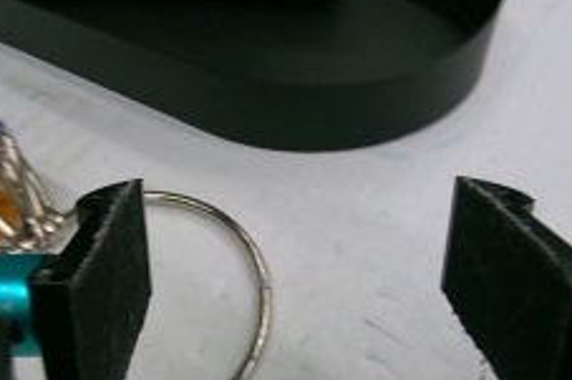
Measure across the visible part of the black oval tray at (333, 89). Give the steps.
Actual span ≈ 20.1 cm
Opposite edges: (18, 49), (485, 49)
Apparent span = 485 − 18 = 467 px
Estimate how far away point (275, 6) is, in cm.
26.8
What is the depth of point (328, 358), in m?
0.150
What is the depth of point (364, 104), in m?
0.186
